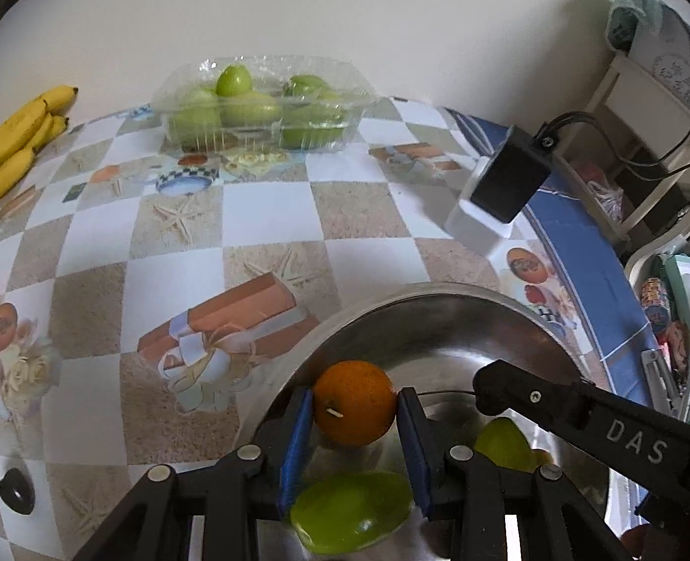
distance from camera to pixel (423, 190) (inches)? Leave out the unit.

10.2

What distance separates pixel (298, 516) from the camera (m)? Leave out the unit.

0.091

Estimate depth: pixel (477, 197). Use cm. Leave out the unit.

21.1

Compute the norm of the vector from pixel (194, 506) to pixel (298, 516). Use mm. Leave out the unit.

51

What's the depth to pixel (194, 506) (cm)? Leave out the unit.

5.8

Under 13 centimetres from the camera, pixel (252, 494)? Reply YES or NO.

YES

